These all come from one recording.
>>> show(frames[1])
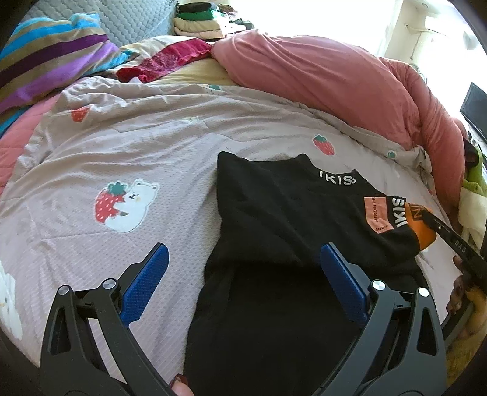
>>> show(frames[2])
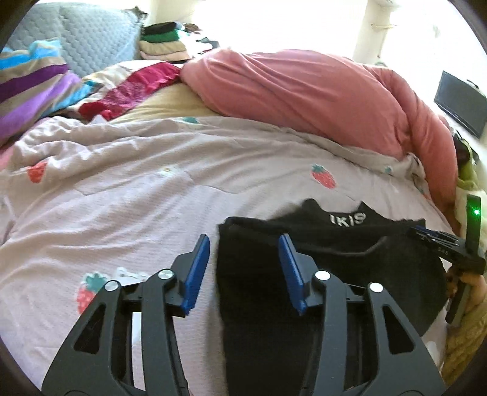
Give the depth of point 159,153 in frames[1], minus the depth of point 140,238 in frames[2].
8.4 cm

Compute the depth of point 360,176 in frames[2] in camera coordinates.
41.1 cm

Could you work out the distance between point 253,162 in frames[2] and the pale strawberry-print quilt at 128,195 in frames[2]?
22.5 cm

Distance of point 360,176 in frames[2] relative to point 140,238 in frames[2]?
48.6 cm

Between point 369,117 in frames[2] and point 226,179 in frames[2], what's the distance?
42.5 cm

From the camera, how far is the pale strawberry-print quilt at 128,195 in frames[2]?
22.7 cm

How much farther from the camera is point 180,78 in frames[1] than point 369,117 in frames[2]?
11.9 cm

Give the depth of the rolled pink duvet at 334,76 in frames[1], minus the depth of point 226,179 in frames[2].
9.0 cm

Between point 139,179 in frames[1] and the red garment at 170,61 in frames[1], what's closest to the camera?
point 139,179 in frames[1]

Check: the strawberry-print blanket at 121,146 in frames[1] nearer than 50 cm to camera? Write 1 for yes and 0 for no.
1

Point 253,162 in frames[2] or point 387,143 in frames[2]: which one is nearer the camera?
point 253,162 in frames[2]

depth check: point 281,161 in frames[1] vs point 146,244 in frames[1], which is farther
point 281,161 in frames[1]

